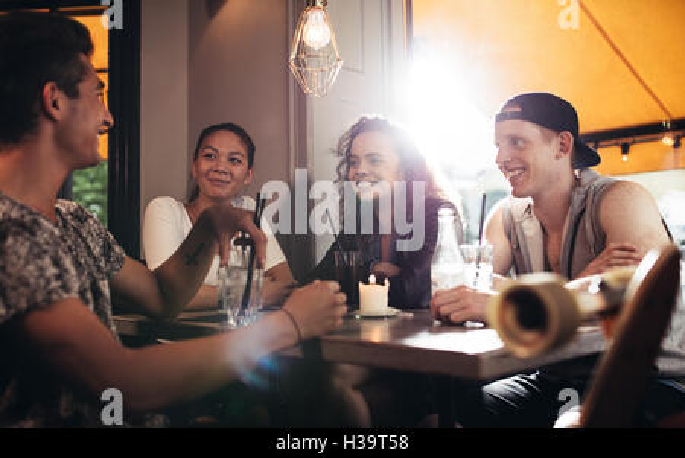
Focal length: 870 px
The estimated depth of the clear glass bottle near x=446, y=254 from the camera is 162.5cm.
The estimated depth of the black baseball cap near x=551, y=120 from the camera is 199.5cm.
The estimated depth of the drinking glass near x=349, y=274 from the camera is 173.7cm.
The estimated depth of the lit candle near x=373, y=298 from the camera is 165.8cm.
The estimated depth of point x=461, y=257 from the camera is 164.2cm.
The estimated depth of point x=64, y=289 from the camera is 121.0cm.
